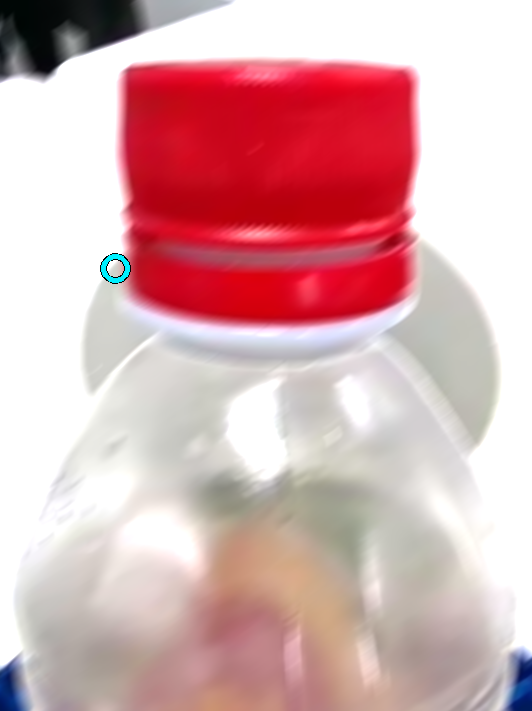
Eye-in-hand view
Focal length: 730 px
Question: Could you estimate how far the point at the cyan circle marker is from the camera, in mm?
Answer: Roughly 366 millimetres.

